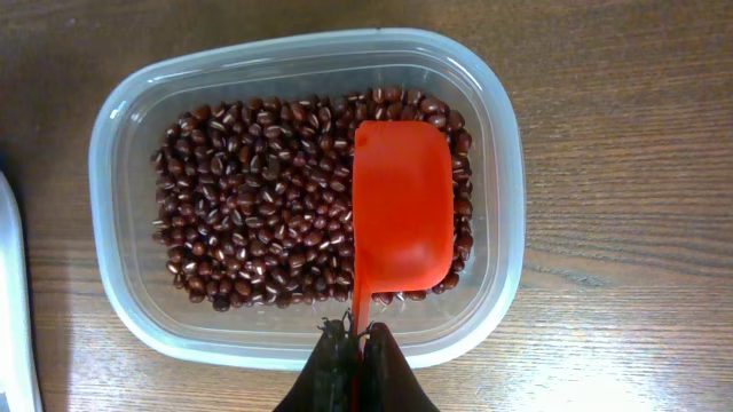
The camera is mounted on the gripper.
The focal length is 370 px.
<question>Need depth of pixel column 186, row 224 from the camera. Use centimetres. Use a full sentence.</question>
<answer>Pixel column 186, row 224 lies at roughly 16.7 cm from the camera.</answer>
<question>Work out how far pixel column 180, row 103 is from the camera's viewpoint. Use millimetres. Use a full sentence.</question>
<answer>The distance from the camera to pixel column 180, row 103 is 153 mm.</answer>
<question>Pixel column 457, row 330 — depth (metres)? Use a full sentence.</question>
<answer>Measured from the camera, pixel column 457, row 330 is 0.126 m away.</answer>
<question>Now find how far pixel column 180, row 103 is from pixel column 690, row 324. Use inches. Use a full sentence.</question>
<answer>Between pixel column 690, row 324 and pixel column 180, row 103, the distance is 10.0 in.</answer>
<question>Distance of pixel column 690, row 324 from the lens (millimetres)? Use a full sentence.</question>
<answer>The camera sees pixel column 690, row 324 at a depth of 177 mm.</answer>
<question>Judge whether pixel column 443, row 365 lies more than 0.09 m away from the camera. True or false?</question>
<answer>True</answer>
